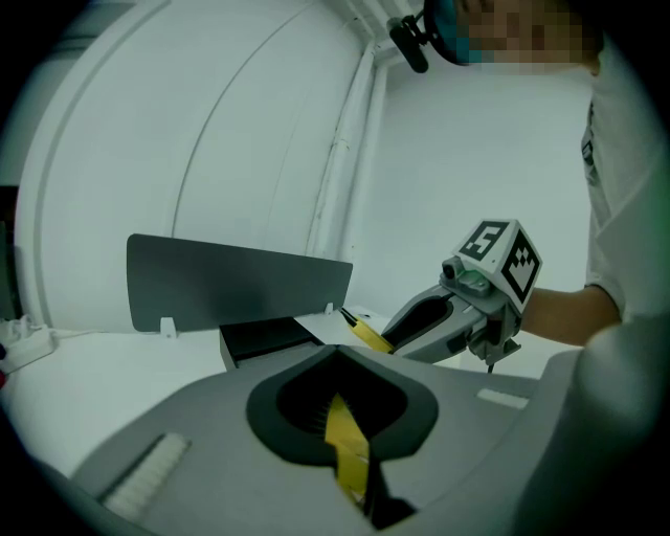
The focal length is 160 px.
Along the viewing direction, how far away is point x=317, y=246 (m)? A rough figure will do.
0.64 m
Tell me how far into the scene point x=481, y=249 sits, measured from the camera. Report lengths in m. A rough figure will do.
0.13 m
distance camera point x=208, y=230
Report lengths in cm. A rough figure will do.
40 cm
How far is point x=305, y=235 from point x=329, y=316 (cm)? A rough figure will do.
38 cm
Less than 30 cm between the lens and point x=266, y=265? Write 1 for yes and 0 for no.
0
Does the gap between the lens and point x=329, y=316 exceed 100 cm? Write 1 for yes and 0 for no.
0
